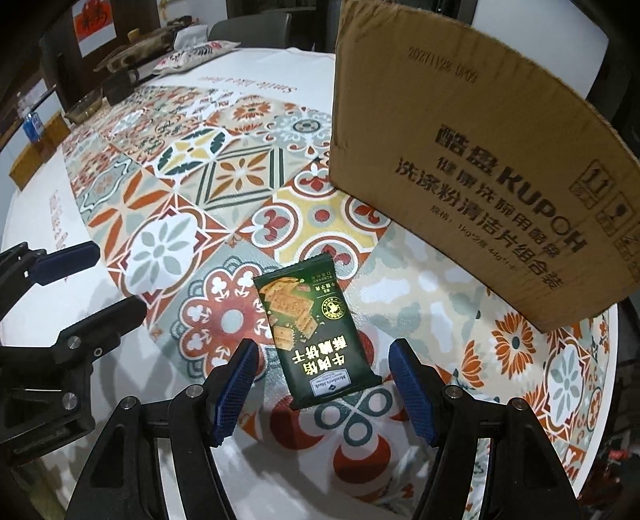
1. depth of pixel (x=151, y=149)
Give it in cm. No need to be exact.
23 cm
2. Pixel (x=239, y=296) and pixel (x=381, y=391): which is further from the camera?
pixel (x=239, y=296)
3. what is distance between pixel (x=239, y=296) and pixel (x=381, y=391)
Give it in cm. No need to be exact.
11 cm
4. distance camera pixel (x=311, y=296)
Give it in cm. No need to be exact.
14 cm
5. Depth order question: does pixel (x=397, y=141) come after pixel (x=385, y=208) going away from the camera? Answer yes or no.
no
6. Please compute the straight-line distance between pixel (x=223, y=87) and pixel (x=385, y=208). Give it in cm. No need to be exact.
37 cm
